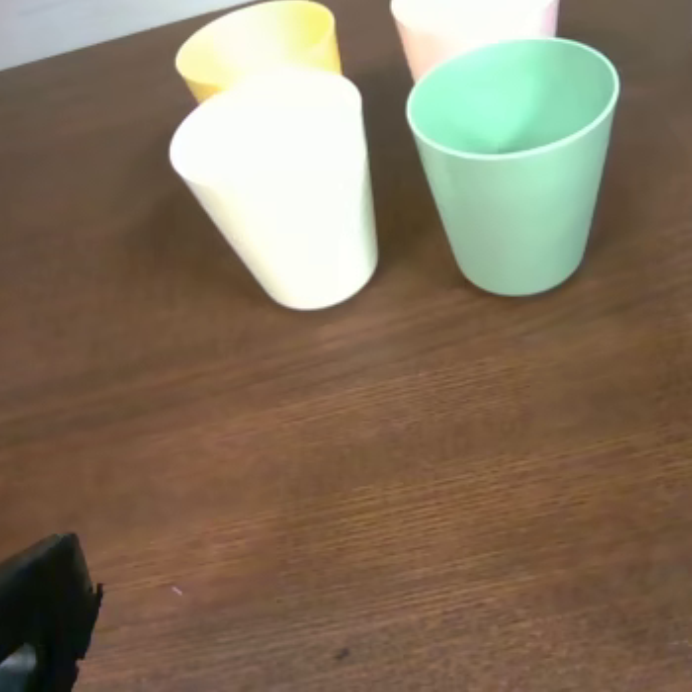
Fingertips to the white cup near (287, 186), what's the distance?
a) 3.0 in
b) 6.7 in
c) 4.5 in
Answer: b
